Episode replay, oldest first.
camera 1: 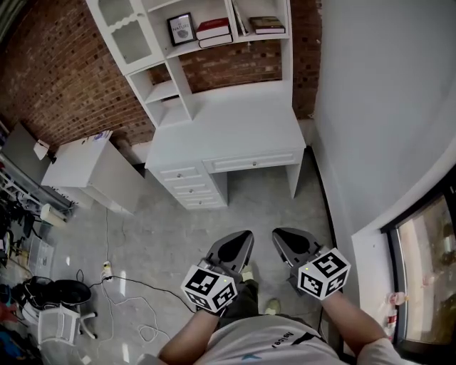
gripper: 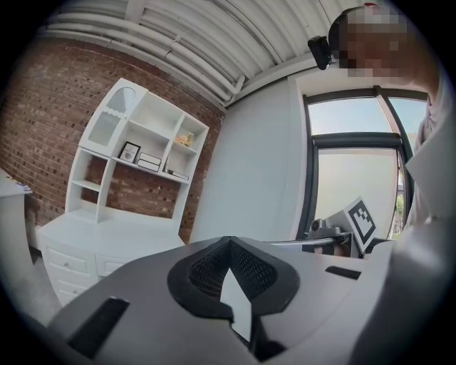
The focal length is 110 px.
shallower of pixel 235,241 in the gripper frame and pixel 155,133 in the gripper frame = pixel 235,241 in the gripper frame
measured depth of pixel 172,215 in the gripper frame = 117.8cm
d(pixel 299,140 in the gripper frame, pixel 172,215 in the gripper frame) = 148.0cm
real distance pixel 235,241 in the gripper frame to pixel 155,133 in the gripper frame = 105.3cm
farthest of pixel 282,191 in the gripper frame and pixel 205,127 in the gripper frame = pixel 205,127 in the gripper frame
